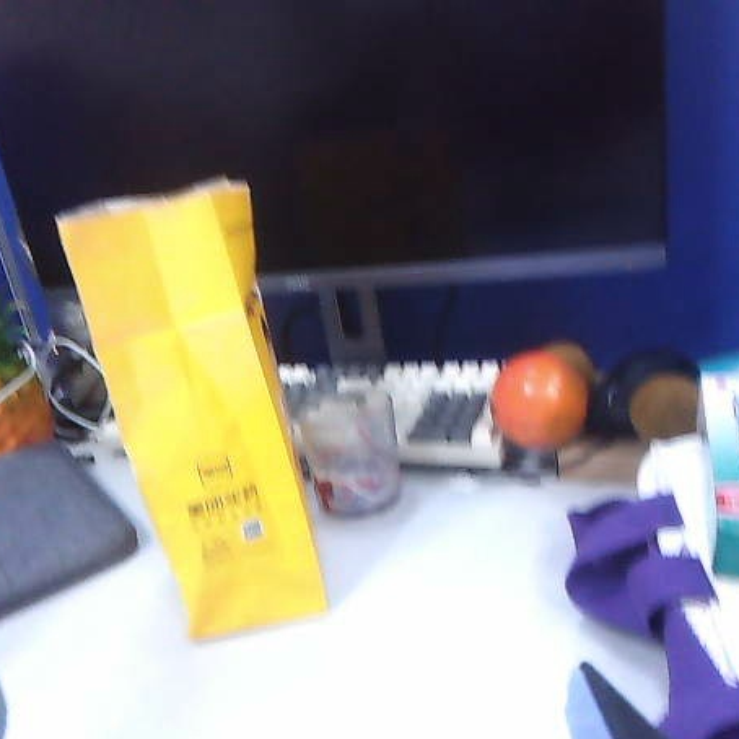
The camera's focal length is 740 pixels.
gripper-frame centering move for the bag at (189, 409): left 95 millimetres, down 159 millimetres
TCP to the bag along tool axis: 304 millimetres
